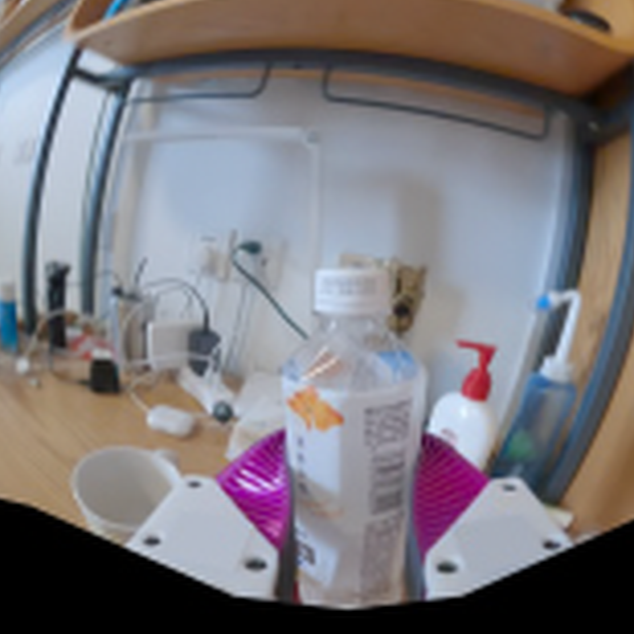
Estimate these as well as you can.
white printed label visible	Y
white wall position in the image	x=300, y=177
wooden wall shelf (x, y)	x=361, y=34
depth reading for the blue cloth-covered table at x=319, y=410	no blue cloth-covered table in view
